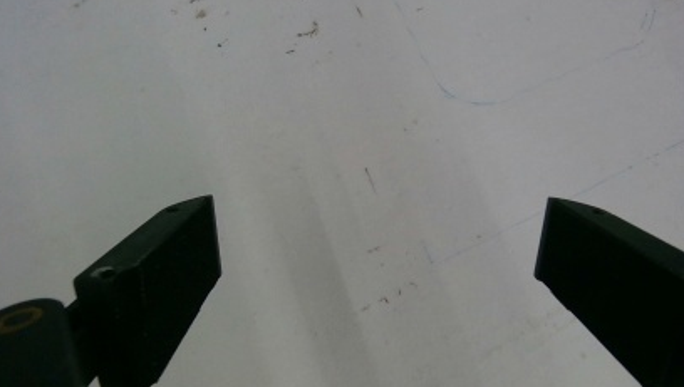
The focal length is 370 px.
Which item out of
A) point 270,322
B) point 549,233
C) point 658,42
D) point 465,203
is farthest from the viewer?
point 658,42

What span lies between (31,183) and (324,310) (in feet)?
0.553

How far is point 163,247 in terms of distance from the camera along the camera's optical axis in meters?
0.072

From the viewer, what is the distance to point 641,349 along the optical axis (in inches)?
2.75

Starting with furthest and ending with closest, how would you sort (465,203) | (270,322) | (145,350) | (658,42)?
(658,42)
(465,203)
(270,322)
(145,350)

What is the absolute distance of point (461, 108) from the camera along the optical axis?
0.224 m

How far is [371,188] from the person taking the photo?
0.686 feet

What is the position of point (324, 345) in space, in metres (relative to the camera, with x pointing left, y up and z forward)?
(0.009, -0.080, 0.192)

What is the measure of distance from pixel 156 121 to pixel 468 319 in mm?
206

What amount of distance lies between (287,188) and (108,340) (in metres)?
0.145

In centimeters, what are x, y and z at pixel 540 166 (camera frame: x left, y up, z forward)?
(-12.2, 1.7, 22.2)

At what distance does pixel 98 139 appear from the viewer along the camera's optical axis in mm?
198

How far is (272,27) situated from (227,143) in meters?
0.077

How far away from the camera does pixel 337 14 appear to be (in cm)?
22.6

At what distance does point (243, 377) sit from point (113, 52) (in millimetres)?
194

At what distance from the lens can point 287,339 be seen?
0.191 meters

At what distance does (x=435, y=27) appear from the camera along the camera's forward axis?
231mm

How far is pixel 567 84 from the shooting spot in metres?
0.234

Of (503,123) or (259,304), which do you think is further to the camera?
(503,123)

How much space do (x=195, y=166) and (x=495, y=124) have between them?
0.179 meters

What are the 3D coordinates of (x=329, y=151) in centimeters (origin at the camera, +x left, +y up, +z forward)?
(0.7, 2.4, 21.0)

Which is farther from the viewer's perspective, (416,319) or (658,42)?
(658,42)

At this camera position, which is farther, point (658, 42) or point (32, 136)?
point (658, 42)
